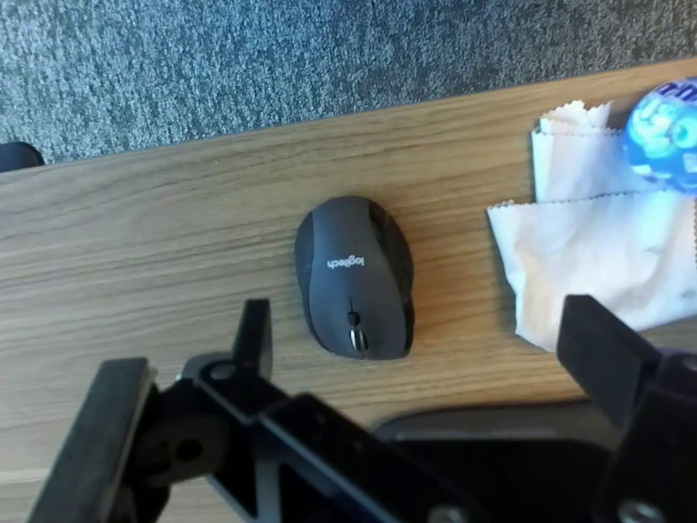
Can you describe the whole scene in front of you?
A wood-grain table holds a dark grey computer mouse near the middle, and a white cloth with zigzag edges lies to the right with a shiny blue ball by it. Grey carpet is visible beyond the table's edge. My black gripper reaches in from the bottom, with a dark object partly hidden behind it.
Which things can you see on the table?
Computer mouse, white cloth, blue ball, partly hidden dark object
Are the camera and the folded white cloth at column 606, row 253 separated by more than 0.13 meters?
Yes
Checking: how far is the point at column 625, row 172 from the dark grey mouse at column 354, row 280?
The distance is about 0.157 meters.
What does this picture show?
It shows a dark computer mouse on a wooden surface, with a white cloth and a blue ball to the right and your black gripper at the bottom.
Camera distance of the point at column 36, row 476?
I'd say 0.402 meters.
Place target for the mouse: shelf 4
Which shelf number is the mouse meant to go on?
Shelf 4
